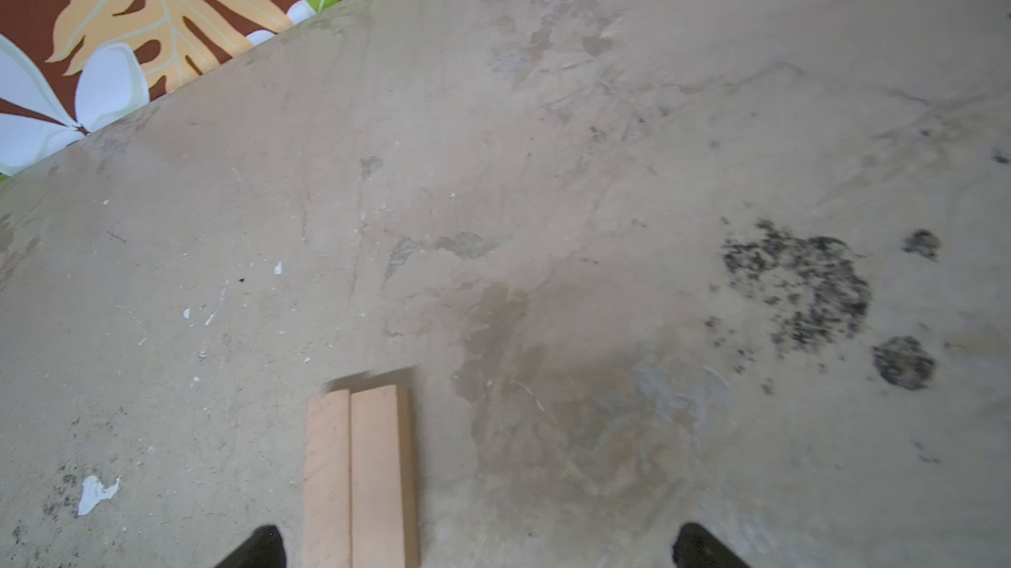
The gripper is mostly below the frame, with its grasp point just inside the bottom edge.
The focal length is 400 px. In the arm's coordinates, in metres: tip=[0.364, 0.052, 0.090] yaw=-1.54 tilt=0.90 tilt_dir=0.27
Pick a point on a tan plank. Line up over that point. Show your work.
Tan plank: pixel (383, 475)
Spot straight below the gripper: (530, 526)
Offset right in the image: about -0.062 m
Offset up in the image: about 0.020 m
Image right, in the arm's axes = (cos(yaw), sin(yaw)) = (cos(-1.54), sin(-1.54)) = (0.031, -1.000)
Image up, in the arm's axes = (-sin(yaw), cos(yaw)) = (1.000, 0.031)
Move = offset right * image right + offset up * image up = -0.062 * (0.031, -1.000) + 0.020 * (1.000, 0.031) = (0.018, 0.063) m
Goal = tip + move = (0.364, 0.052) + (0.018, 0.063) = (0.382, 0.115) m
Length of the move = sqrt(0.018^2 + 0.063^2) = 0.066 m
Already lined up (within 0.02 m)? 0.066 >= 0.02, so no
